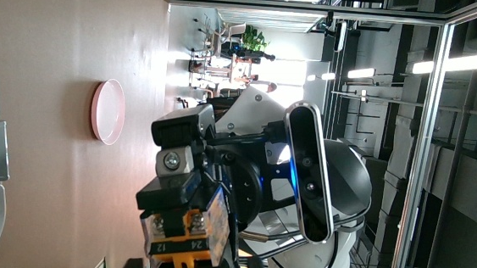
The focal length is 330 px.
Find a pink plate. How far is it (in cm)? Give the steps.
Pixel: (108, 103)
Endpoints: (108, 80), (108, 144)
Apparent size = 144 - 80 = 64 px
Real size ≈ 16.6 cm
Depth = focal length * real size / apparent size = 330 * 16.6 / 64 = 85.6 cm
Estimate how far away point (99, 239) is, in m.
0.919
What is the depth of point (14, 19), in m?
0.514
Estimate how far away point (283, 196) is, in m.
0.236
